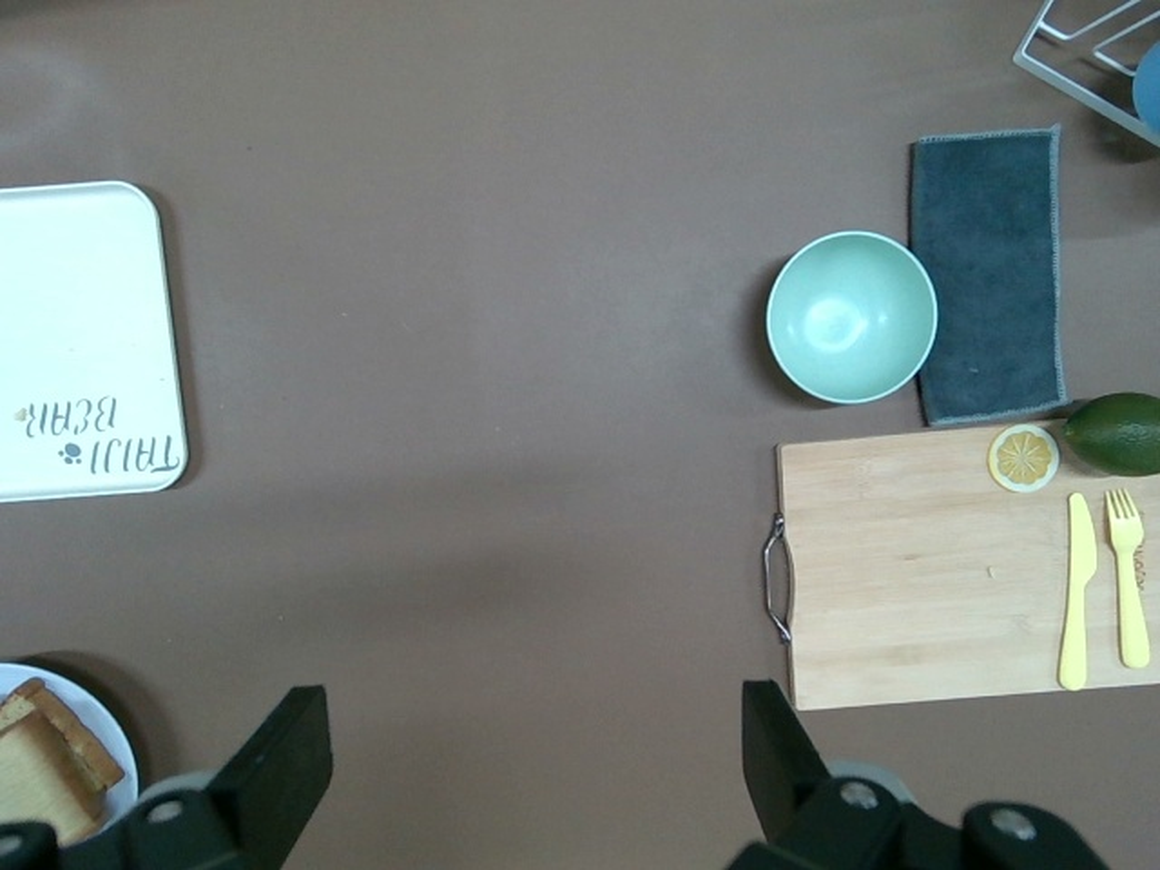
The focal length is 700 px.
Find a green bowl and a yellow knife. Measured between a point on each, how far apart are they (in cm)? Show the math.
Green bowl: pixel (852, 316), depth ≈ 58.2 cm
Yellow knife: pixel (1081, 562), depth ≈ 59.6 cm
Gap in the image plane ≈ 29.1 cm
Depth gap = 59.6 - 58.2 = 1.4 cm
Distance = √(gap in the image plane² + depth gap²) = √(29.1² + 1.4²) = 29.1 cm
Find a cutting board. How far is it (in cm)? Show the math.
Location: (928, 571)
Edge pixels: (964, 427), (983, 695)
Span in the image = √((983 - 964)² + (695 - 427)²) = 269 px
Actual span ≈ 23.7 cm
Distance = focal length × actual span / span in the image = 700 × 23.7 / 269 = 61.7 cm
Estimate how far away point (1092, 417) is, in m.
0.54
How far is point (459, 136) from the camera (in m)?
0.59
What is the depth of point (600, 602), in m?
0.62
